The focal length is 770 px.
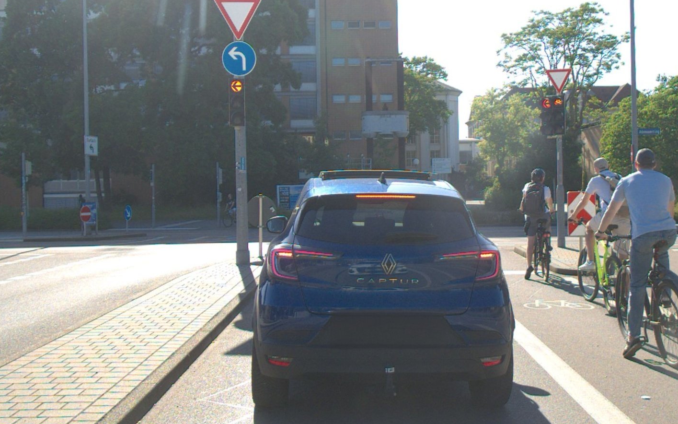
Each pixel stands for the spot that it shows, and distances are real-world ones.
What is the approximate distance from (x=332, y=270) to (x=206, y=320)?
11.5ft

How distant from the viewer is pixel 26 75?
50987 millimetres

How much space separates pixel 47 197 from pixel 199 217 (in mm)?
22756

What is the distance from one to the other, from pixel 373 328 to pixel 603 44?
216ft

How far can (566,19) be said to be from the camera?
6398 centimetres

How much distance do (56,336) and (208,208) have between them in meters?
47.8

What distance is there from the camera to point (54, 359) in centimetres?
637

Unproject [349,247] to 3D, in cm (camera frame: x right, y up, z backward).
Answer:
(7, -21, -491)

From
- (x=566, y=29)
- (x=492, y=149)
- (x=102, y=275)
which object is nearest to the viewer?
(x=102, y=275)

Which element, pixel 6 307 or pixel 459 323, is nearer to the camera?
pixel 459 323

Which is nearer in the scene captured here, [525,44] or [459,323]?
[459,323]

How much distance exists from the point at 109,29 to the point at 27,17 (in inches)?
217

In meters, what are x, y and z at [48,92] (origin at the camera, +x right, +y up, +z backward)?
(-18.38, 7.21, -49.76)

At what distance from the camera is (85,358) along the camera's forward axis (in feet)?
21.1

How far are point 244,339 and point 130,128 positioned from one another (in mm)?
44023

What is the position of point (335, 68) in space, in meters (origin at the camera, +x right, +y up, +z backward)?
(-0.33, 13.99, -79.12)

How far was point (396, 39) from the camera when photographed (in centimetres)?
7908

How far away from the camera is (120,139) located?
160 ft

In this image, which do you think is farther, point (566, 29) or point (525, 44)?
point (525, 44)

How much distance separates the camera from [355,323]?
5.01 metres

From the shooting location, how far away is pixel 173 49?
166 feet

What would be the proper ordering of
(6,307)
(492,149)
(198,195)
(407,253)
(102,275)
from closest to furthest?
1. (407,253)
2. (6,307)
3. (102,275)
4. (198,195)
5. (492,149)

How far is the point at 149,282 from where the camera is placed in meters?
12.6
